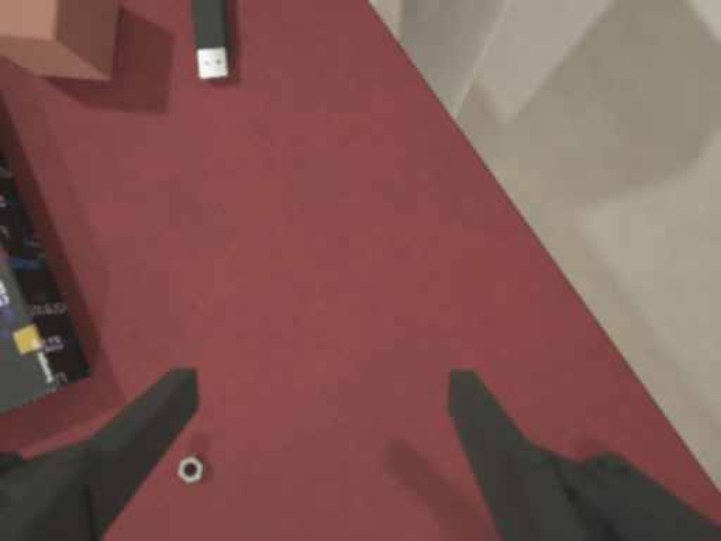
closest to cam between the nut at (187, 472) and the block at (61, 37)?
the block
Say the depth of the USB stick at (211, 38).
18.9 cm
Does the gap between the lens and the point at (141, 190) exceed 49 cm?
no
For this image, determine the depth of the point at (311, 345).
19.4 cm
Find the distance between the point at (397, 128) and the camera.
19.3 cm
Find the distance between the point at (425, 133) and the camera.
19.2 cm
